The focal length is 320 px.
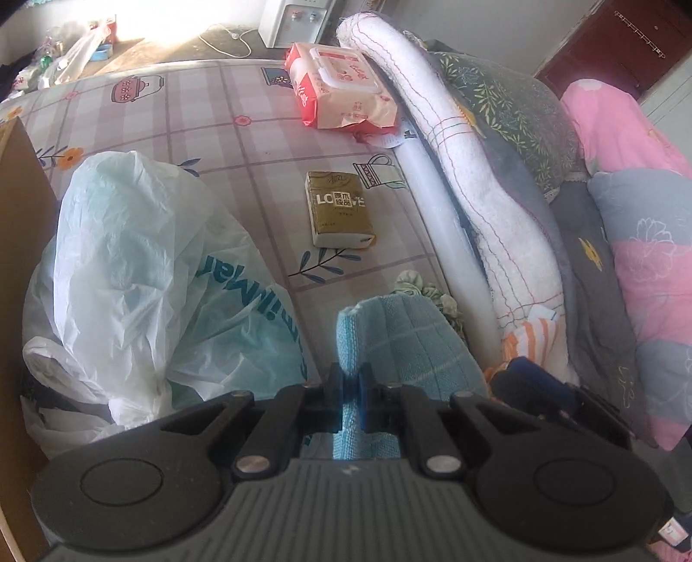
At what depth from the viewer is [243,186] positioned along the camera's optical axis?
28.9cm

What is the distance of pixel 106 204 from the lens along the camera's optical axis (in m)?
0.121

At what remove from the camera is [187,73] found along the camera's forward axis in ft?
1.065

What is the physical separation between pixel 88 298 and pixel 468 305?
32.2cm

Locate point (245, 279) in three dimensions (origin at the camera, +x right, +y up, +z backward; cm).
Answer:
(-5.9, 0.9, -17.5)

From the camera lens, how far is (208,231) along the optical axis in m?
0.183

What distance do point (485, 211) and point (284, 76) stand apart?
334 millimetres

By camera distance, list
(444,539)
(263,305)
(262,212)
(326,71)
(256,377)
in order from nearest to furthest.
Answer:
(444,539) → (256,377) → (263,305) → (262,212) → (326,71)

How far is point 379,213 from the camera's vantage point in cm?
32.9

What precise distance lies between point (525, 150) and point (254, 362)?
43.9cm

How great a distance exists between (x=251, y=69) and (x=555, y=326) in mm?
495

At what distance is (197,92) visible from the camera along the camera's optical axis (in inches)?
12.52

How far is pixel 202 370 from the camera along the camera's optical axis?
0.457 ft

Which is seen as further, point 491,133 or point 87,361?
point 491,133

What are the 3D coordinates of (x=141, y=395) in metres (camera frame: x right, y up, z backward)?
(-0.094, -0.045, -0.118)

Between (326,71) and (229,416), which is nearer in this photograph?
(229,416)

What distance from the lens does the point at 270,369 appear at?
0.521ft
